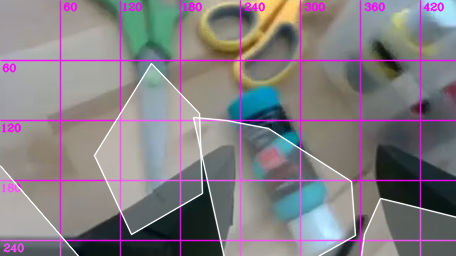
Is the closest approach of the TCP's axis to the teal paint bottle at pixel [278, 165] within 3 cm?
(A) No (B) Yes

A

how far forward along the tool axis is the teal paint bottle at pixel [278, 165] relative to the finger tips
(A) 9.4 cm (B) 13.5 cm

A

